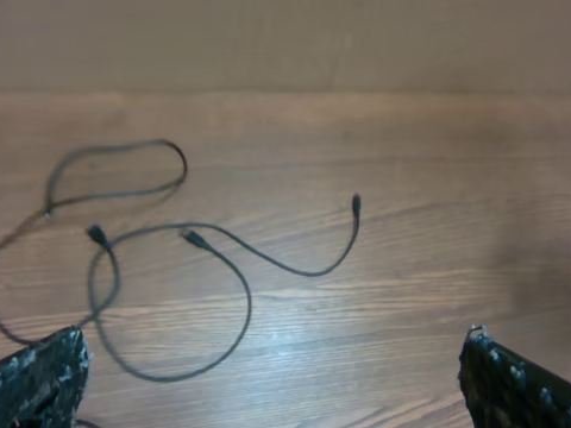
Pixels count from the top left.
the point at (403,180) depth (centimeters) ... 66.2
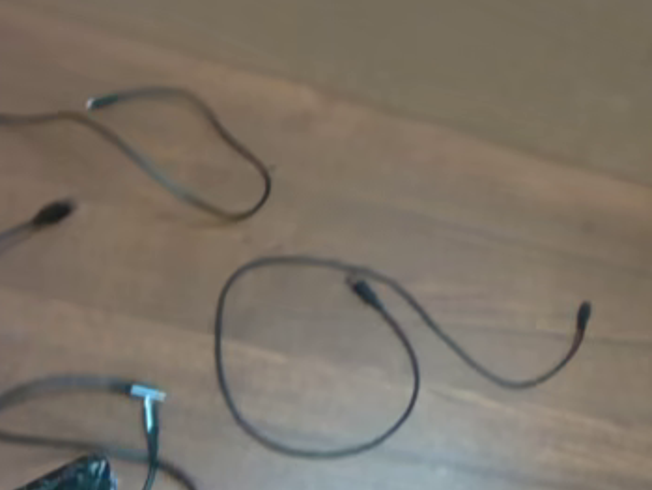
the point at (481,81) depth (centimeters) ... 74.8
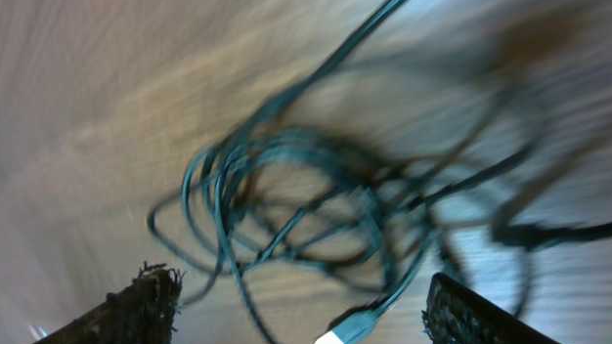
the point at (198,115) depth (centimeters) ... 20.0
